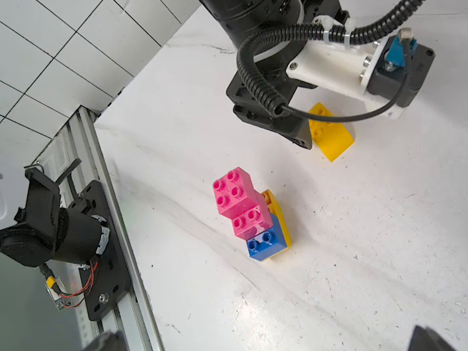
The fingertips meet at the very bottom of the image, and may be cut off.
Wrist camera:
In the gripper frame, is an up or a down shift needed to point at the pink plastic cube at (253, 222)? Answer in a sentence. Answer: To aim directly at the pink plastic cube at (253, 222), the end effector must shift, in its own frame, down.
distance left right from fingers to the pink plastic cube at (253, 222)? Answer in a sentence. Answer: The sideways correction needed to align the end effector with the pink plastic cube at (253, 222) is 12 mm to the left.
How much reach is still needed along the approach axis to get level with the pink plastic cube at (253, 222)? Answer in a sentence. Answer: In the gripper's forward direction, the gap from the tips to the pink plastic cube at (253, 222) measures 174 mm.
